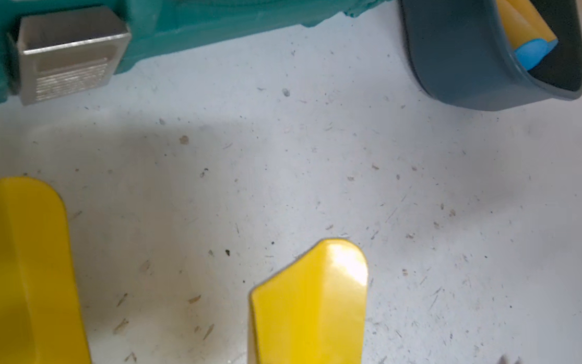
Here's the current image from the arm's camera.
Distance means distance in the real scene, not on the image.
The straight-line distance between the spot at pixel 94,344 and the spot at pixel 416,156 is 238 millimeters.
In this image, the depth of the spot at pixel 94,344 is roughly 123 millimeters.
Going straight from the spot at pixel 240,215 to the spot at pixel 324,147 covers 72 millimeters.
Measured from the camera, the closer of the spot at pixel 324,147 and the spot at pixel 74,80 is the spot at pixel 74,80.
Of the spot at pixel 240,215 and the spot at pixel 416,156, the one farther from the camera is the spot at pixel 416,156.
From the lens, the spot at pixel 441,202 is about 285 millimeters away.
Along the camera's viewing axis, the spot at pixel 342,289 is 114 millimeters out.
